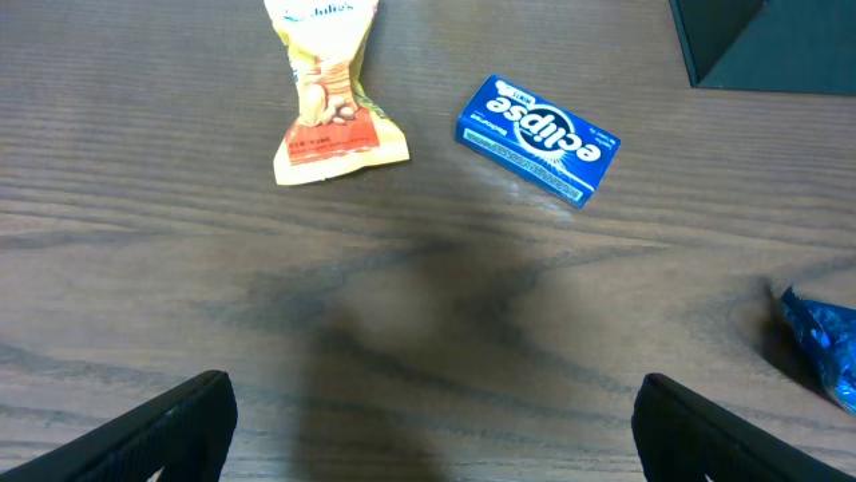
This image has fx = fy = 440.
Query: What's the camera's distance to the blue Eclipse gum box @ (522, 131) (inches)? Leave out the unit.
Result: 8.5
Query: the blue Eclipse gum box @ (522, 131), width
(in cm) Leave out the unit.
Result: 3.8
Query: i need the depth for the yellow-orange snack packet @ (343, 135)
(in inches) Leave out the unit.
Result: 8.3
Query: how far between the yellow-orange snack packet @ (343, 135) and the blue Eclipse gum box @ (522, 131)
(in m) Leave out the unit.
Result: 0.088
